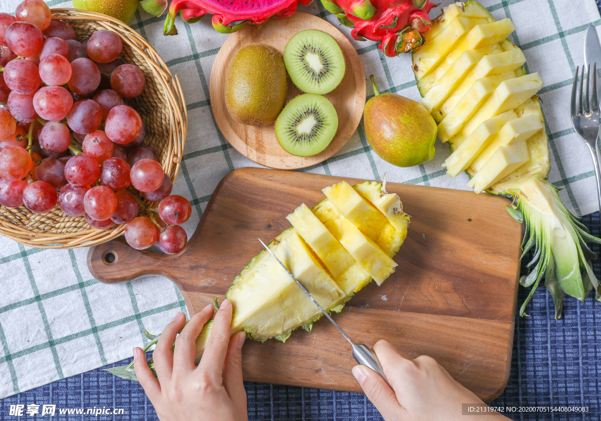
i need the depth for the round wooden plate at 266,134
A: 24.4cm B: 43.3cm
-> B
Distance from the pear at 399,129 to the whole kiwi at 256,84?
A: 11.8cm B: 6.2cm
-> A
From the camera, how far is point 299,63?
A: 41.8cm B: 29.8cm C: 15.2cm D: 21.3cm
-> A
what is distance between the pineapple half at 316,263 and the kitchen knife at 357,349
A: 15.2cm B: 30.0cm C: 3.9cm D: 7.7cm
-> D
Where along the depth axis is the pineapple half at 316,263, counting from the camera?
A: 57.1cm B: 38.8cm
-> B
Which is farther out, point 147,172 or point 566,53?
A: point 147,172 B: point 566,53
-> B
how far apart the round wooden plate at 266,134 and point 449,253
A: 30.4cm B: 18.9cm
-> B
